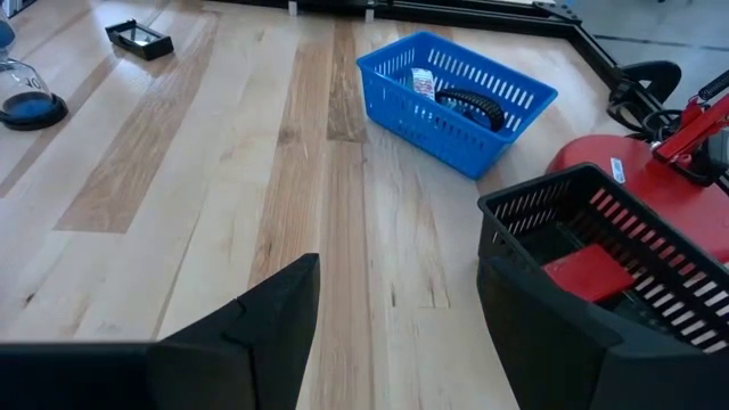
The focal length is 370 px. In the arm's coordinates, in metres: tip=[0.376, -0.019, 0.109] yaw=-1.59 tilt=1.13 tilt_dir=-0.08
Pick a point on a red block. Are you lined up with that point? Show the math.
Red block: at (588, 273)
Where the gripper would land, going straight down: (358, 399)
Gap right in the image ≈ 0.153 m
Gap up in the image ≈ 0.077 m
Image right, in the arm's axes = (cos(yaw), sin(yaw)) = (cos(-1.59), sin(-1.59)) = (-0.019, -1.000)
Image up, in the arm's axes = (-sin(yaw), cos(yaw)) = (1.000, -0.019)
Move = gap right × image right + gap up × image up = 0.153 × (-0.019, -1.000) + 0.077 × (1.000, -0.019) = (0.074, -0.154) m
New position = tip + move = (0.376, -0.019) + (0.074, -0.154) = (0.450, -0.173) m
Distance to move = √(0.074² + (-0.154)²) = 0.171 m
Lined up (within 0.02 m)? 0.171 ≥ 0.02, so no
